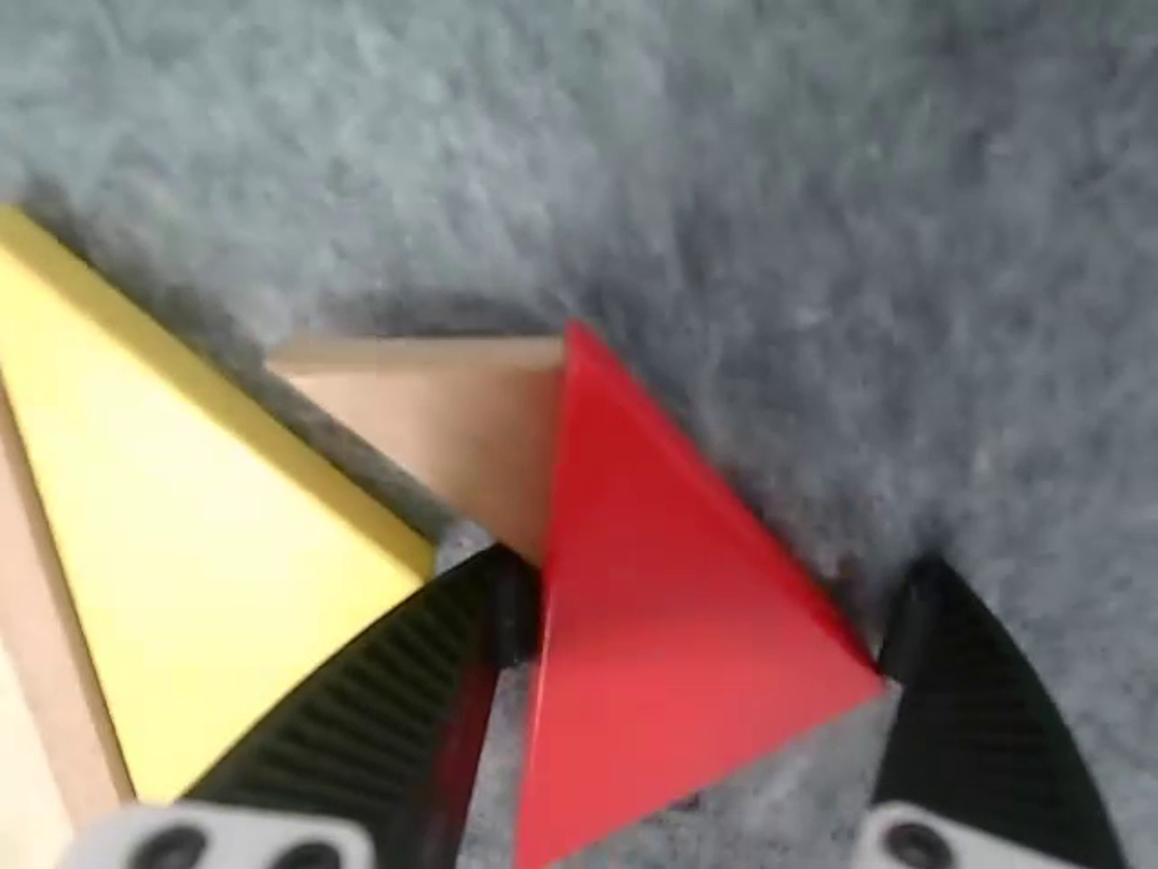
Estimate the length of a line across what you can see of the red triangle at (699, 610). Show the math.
True span ≈ 4.2 cm
Edges: (544, 596), (845, 624)
Span in the image = √((845 - 544)² + (624 - 596)²) = 302 px
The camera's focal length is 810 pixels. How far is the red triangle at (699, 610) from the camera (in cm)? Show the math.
Depth = focal length × true span / span in the image = 810 × 4.2 / 302 = 11.3 cm
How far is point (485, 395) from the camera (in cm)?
9.7
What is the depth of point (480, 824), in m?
0.14
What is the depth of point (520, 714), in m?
0.13
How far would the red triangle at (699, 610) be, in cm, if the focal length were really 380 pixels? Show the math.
Depth = focal length × true span / span in the image = 380 × 4.2 / 302 = 5.3 cm
